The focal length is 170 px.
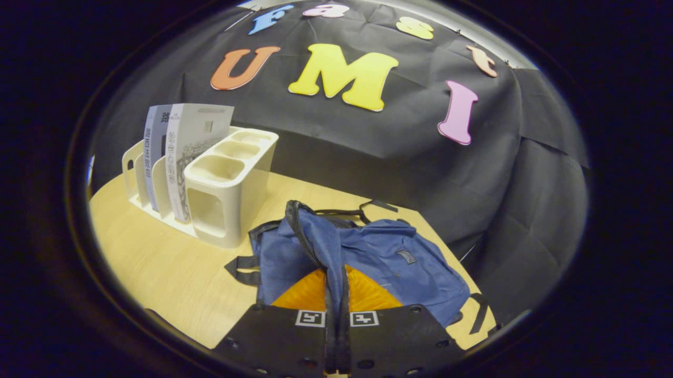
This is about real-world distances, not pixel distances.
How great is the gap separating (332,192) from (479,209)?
0.710 m

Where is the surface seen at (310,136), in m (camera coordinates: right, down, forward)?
(-0.080, -0.285, 0.589)

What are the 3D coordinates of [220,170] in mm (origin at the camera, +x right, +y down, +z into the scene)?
(-218, -76, 280)

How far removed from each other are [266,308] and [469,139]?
78.9 centimetres

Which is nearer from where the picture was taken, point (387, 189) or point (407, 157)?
point (407, 157)

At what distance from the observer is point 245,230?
299 millimetres

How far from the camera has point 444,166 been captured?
579 mm

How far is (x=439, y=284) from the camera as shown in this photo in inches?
9.47

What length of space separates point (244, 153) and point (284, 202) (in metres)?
0.205

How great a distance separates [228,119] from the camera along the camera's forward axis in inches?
11.79

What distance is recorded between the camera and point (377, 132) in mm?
558

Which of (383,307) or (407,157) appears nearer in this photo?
(383,307)

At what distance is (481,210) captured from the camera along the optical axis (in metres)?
0.600

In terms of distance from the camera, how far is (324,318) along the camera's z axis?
6.3cm

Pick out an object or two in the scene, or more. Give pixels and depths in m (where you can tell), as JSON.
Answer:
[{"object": "pale wood-grain table", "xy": [158, 262]}, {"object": "bookshelf", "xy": [231, 179]}, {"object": "schoolbag", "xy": [383, 262], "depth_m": 0.281}]

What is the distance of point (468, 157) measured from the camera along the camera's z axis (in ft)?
1.737

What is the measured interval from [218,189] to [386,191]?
626 millimetres
